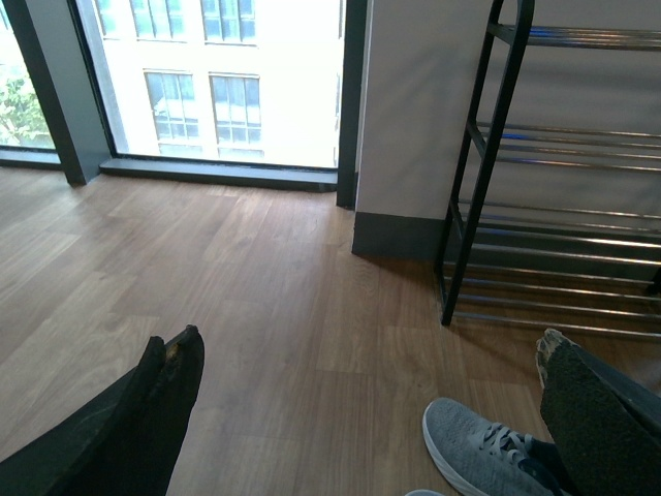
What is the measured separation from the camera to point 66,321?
0.790 metres

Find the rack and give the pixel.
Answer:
(559,212)

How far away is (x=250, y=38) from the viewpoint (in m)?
1.182

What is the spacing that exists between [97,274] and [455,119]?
0.819 meters

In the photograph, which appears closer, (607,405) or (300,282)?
(607,405)

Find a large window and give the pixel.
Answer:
(207,82)

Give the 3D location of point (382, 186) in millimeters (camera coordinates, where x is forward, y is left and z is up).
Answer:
(835, -107, 136)

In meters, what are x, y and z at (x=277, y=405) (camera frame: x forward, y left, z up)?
(0.640, 0.082, -0.236)

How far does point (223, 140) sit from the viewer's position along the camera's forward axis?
4.504 ft

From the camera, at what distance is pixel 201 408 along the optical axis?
0.636 m

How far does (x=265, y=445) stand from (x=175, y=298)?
1.282ft

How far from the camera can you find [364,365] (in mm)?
705

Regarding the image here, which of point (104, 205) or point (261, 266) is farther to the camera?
point (104, 205)

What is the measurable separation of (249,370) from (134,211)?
2.378 ft

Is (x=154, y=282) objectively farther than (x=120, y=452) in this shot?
Yes

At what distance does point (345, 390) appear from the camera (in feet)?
2.176

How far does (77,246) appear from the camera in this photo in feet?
3.354

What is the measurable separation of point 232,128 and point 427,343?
965mm

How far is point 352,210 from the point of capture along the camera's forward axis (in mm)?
1188
